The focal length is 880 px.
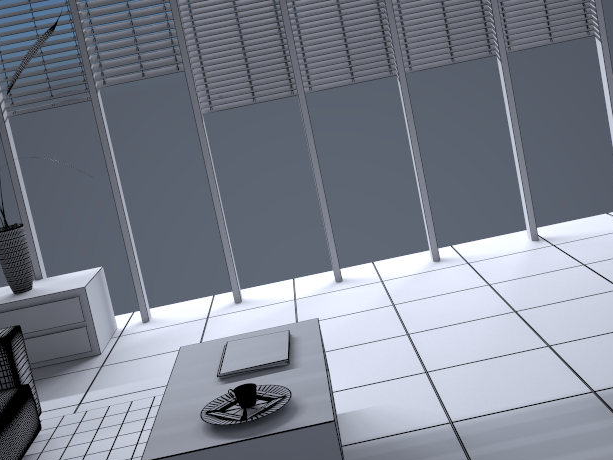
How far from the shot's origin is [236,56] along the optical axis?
20.0ft

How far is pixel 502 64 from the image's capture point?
6.02 metres

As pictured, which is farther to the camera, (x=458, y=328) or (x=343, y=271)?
(x=343, y=271)

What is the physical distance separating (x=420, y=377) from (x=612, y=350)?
2.91 feet

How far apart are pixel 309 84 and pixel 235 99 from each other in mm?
528

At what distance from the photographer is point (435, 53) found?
611 cm

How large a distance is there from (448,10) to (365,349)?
103 inches

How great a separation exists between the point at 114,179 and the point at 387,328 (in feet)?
7.41

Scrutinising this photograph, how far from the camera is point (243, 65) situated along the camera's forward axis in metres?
6.10

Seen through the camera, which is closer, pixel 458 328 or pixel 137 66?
pixel 458 328

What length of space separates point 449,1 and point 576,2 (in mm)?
903

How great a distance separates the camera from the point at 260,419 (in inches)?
122

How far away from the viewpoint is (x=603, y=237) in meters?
5.96

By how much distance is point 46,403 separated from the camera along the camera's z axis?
4.98 m

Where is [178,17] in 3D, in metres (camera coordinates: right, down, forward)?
(-0.87, -1.44, 5.90)

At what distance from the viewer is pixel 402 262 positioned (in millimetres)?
6427

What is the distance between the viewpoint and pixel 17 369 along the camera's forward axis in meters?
4.37

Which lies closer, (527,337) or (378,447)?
(378,447)

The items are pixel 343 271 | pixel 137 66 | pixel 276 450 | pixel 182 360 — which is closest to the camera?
pixel 276 450

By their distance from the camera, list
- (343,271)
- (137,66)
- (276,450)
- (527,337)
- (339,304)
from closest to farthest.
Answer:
1. (276,450)
2. (527,337)
3. (339,304)
4. (137,66)
5. (343,271)

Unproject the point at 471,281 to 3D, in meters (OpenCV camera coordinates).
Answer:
(1.04, 0.32, 5.58)

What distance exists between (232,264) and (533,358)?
2635 millimetres

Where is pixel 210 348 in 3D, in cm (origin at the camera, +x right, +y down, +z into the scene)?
(-43, 53, 400)
